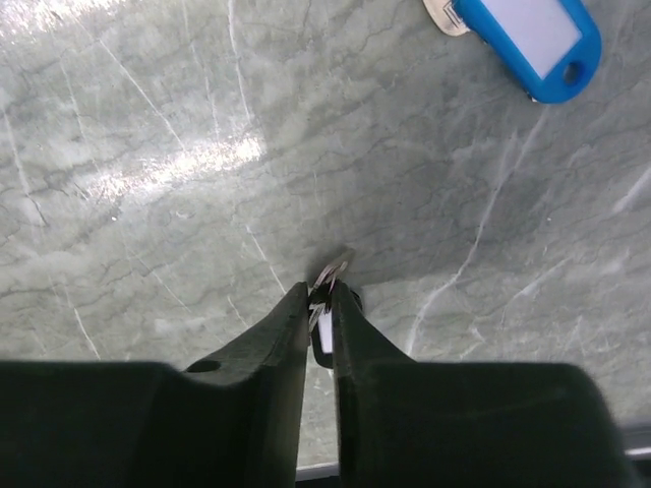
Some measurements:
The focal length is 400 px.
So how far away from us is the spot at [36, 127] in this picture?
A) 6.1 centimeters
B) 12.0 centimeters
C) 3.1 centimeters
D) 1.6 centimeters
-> B)
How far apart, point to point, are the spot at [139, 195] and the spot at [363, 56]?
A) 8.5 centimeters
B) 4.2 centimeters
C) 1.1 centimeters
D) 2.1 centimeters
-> A)
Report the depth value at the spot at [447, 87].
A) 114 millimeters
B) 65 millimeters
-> A)
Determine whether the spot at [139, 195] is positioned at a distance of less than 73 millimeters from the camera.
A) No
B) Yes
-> A)
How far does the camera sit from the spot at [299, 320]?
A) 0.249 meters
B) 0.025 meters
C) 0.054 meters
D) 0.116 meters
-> D)
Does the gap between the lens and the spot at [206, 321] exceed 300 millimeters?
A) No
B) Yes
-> A)
